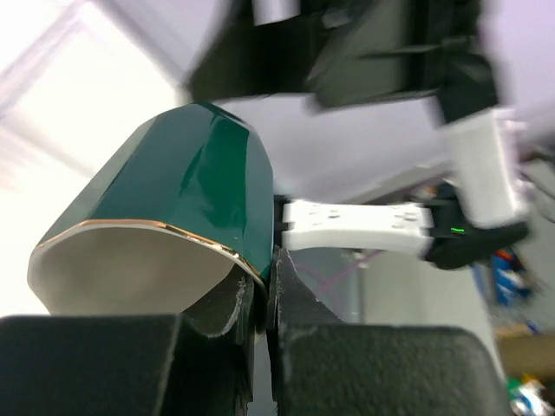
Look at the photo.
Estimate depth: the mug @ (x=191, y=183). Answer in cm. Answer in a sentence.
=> The mug @ (x=191, y=183) is at a depth of 11.2 cm.
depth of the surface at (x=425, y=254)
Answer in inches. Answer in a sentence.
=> The camera is separated from the surface at (x=425, y=254) by 17.7 in.
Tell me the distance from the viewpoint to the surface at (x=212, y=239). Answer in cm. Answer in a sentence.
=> Measured from the camera, the surface at (x=212, y=239) is 10.4 cm away.
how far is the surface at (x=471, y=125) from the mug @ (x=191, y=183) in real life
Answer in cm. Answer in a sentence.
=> The surface at (x=471, y=125) lies at a distance from the mug @ (x=191, y=183) of about 28.8 cm.
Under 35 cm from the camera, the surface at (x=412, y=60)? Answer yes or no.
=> yes
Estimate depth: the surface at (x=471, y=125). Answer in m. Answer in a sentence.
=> The surface at (x=471, y=125) lies at roughly 0.305 m from the camera.
